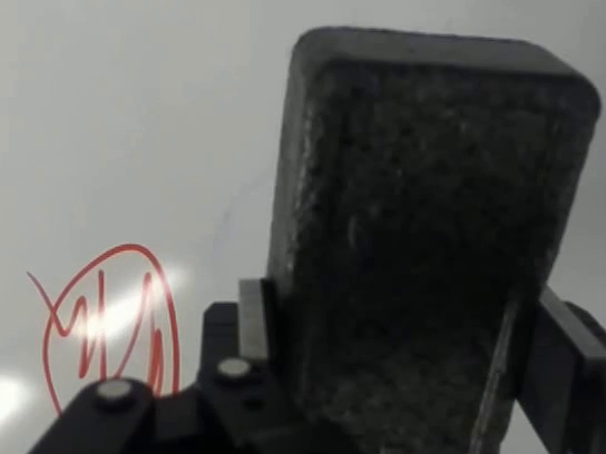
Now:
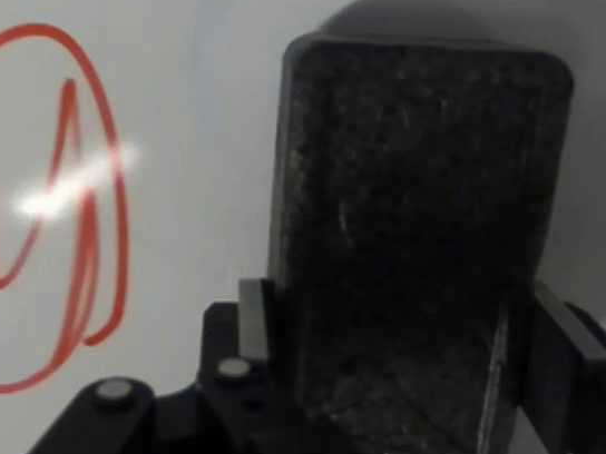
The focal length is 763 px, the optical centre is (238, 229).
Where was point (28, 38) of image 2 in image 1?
[126, 251]
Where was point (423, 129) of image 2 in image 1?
moved
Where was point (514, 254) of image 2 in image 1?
moved
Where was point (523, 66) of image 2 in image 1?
moved
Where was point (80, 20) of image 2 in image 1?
[154, 242]
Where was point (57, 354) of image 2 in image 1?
hidden
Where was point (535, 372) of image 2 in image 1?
on the gripper
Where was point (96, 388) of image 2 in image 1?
on the gripper
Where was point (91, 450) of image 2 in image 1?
on the gripper
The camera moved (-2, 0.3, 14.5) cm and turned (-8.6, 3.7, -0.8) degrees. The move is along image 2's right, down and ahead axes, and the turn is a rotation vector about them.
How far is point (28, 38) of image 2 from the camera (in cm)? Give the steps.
In image 1: (126, 251)
Lens distortion: small
Without the rotation = (126, 251) rotated by (8.6, -3.7, 0.8) degrees = (75, 134)
Disparity in y = 134 - 38 = 96 px
Pixels from centre = 134 - 229 = -95 px
Depth = (focal length * move down - pixels from centre * move ahead) / disparity = (763 * 0.3 - (-95) * 14.5) / 96 = (228.9 - (-1377.5)) / 96 = 1606.4 / 96 = 16.7 cm
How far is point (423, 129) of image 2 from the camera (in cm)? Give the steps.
In image 1: it moved, so can't triangulate
Estimated depth ~ 13.7 cm
